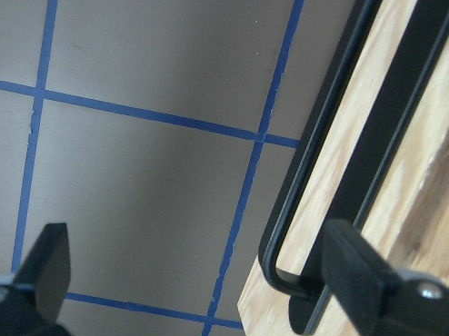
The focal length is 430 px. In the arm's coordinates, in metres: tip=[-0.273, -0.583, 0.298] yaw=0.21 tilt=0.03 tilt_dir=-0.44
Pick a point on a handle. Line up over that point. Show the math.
Handle: pixel (419, 48)
Spot straight below the gripper: (176, 102)
Offset right in the picture ≈ 0.111 m
Offset up in the picture ≈ 0.063 m
Picture right, in the arm's axes = (cos(yaw), sin(yaw)) = (cos(0.21), sin(0.21)) = (0.978, 0.208)
Picture up, in the arm's axes = (-sin(yaw), cos(yaw)) = (-0.208, 0.978)
Move = offset right × picture right + offset up × picture up = 0.111 × (0.978, 0.208) + 0.063 × (-0.208, 0.978) = (0.095, 0.085) m
Target = tip + move = (-0.273, -0.583) + (0.095, 0.085) = (-0.178, -0.498) m
Distance to move = √(0.095² + 0.085²) = 0.127 m
Already lined up (within 0.02 m)? 0.127 ≥ 0.02, so no
